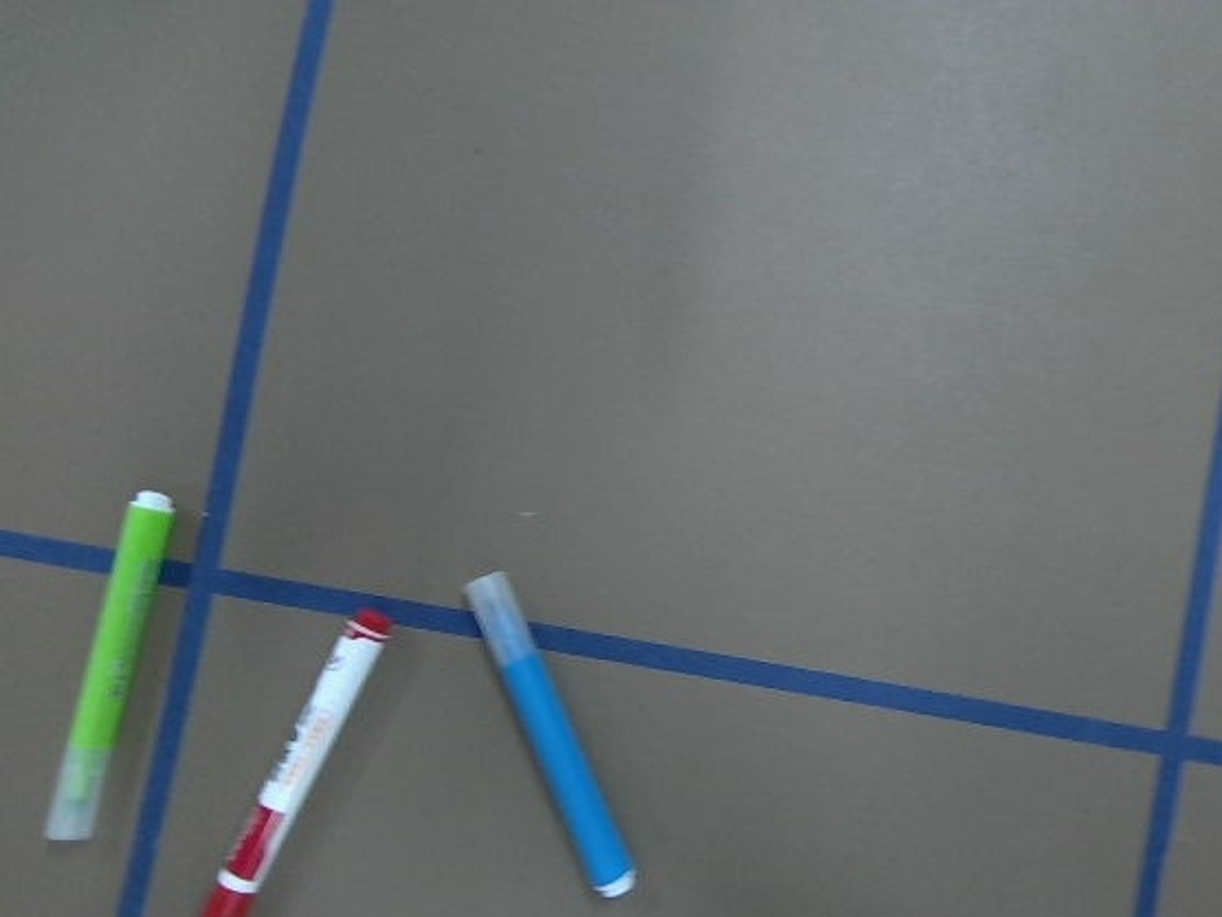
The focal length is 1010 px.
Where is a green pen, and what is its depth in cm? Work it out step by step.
Position in the image: (148, 517)
Edge pixels: (66, 838), (155, 493)
Apparent size = √((155 − 66)² + (838 − 493)²) = 356 px
True size ≈ 13.7 cm
Depth = focal length × true size / apparent size = 1010 × 13.7 / 356 = 38.9 cm
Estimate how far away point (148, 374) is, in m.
0.418
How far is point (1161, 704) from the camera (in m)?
0.429
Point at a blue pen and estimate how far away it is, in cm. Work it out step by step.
Position in the image: (563, 764)
Edge pixels: (481, 579), (621, 895)
Apparent size = √((621 − 481)² + (895 − 579)²) = 346 px
True size ≈ 13.7 cm
Depth = focal length × true size / apparent size = 1010 × 13.7 / 346 = 40.0 cm
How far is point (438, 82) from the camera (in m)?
0.430
